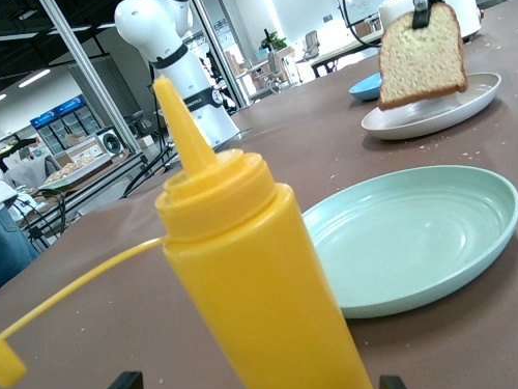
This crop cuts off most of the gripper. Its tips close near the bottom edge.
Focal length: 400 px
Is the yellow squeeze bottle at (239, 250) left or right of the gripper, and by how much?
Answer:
left 0.003m
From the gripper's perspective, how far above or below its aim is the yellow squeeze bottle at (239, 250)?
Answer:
up 0.063m
